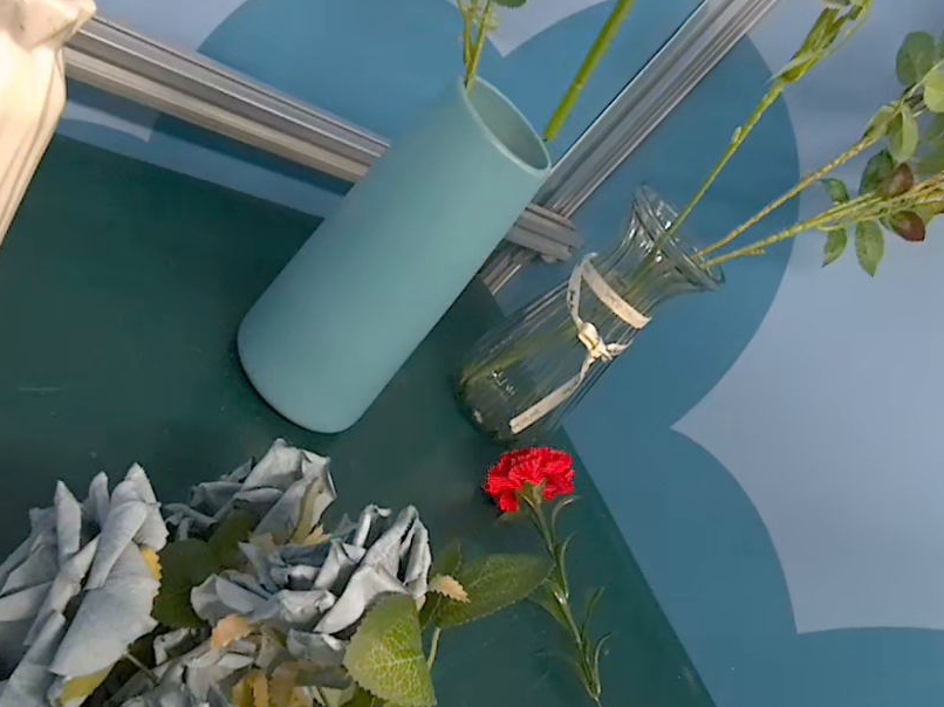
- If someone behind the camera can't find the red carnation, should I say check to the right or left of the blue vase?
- Right
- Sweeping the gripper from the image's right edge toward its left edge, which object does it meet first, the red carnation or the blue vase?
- The red carnation
